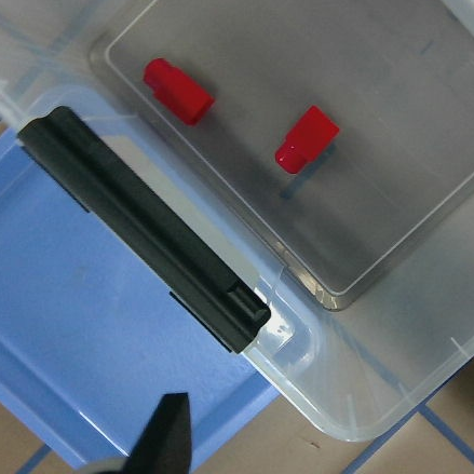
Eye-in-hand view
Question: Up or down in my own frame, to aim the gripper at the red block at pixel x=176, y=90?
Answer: Up.

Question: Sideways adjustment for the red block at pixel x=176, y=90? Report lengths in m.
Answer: Left 0.121 metres.

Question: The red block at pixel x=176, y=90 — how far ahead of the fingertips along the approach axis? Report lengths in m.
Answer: Approximately 0.270 metres.

